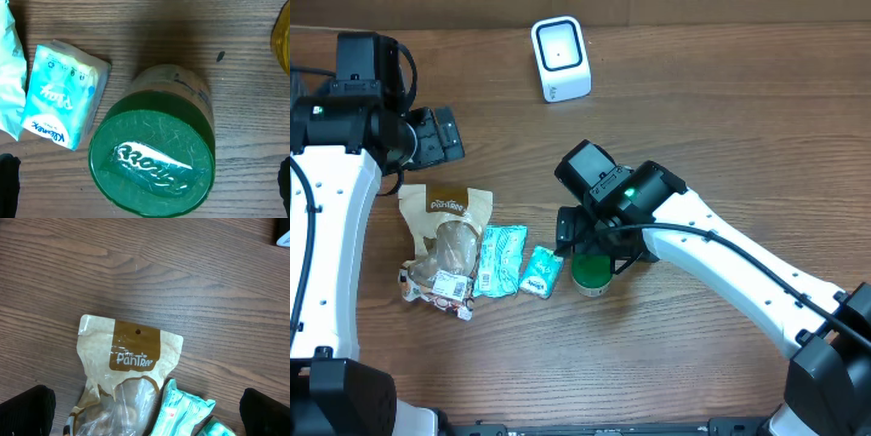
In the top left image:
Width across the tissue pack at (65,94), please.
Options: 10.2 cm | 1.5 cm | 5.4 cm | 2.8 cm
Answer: 5.4 cm
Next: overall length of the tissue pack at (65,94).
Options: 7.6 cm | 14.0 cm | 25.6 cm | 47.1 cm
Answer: 7.6 cm
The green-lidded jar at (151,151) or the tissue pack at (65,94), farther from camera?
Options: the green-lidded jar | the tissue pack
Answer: the tissue pack
